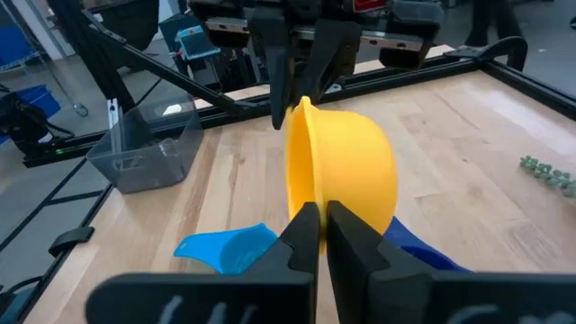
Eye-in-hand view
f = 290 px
In camera coordinates, pixel 65,106 has a depth of 354.2 centimeters.
The vector from pixel 222,220 to pixel 65,106 has a length of 420.9 centimeters.
Of the two, pixel 413,20 and pixel 222,220, the one nearest the camera is pixel 413,20.
